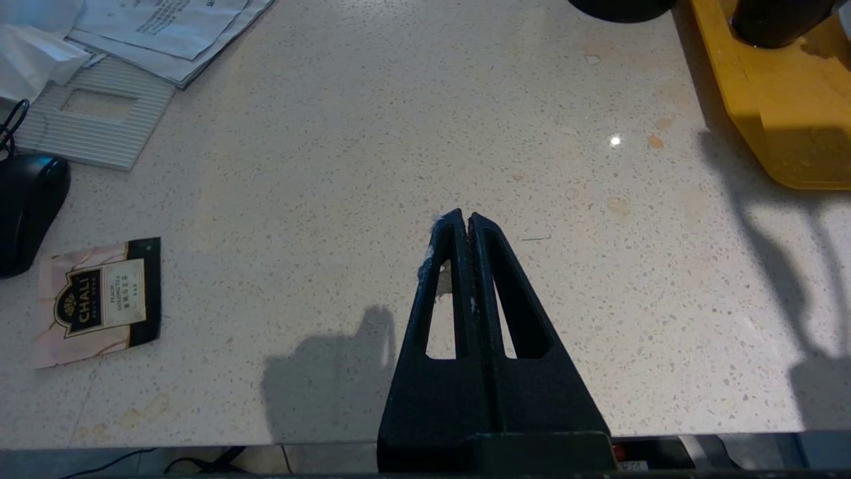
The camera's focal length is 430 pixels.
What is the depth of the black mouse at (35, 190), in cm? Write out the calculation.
Actual size: about 9.3 cm
Endpoints: (35, 154), (35, 257)
Apparent size = 257 - 154 = 103 px
Distance = focal length * actual size / apparent size = 430 * 9.3 / 103 = 38.8 cm
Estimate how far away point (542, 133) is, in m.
0.398
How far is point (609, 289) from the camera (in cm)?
33.7
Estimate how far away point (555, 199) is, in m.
0.369
